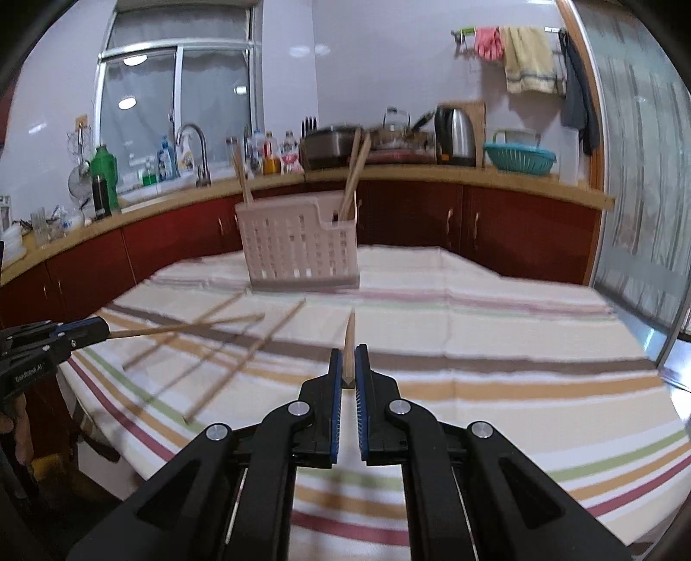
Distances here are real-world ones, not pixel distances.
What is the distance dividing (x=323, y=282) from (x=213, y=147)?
5.061 feet

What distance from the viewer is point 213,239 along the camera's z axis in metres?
0.89

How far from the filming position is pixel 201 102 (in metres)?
1.19

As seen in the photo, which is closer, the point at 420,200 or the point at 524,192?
the point at 524,192

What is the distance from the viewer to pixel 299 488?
14.5cm

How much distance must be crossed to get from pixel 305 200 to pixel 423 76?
127.4 centimetres

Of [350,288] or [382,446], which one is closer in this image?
[382,446]

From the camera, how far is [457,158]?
29.38 inches

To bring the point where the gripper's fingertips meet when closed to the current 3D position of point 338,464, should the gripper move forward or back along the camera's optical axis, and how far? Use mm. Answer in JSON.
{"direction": "forward", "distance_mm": 34}

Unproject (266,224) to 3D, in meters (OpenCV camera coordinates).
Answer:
(-0.121, -0.102, 0.379)

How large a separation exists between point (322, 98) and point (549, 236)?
1.76 m

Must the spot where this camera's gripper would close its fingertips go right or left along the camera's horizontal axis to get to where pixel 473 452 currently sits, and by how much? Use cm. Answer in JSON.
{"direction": "right", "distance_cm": 3.5}

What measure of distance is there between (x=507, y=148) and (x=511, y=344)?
78.6 centimetres

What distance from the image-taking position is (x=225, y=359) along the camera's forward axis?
0.917ft

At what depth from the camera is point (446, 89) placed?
96.3 cm

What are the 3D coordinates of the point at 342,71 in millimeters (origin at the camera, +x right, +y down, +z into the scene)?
(-30, -1477, 1324)

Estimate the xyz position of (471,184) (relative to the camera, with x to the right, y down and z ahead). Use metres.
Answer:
(0.332, -0.283, 0.607)

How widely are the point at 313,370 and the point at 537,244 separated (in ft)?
2.03

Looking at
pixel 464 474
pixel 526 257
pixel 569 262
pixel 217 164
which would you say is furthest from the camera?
pixel 217 164

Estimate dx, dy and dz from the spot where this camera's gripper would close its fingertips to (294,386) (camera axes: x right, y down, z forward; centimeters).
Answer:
(-5.1, 5.5, 11.3)

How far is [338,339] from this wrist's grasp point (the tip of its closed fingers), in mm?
179

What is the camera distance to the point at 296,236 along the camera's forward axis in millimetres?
382

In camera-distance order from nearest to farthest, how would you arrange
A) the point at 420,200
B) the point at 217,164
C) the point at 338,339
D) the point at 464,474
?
1. the point at 464,474
2. the point at 338,339
3. the point at 420,200
4. the point at 217,164

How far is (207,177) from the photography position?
1159 millimetres

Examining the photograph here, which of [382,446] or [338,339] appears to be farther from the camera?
[338,339]

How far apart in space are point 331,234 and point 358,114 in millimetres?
1447

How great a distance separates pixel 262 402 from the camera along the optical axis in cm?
22.3
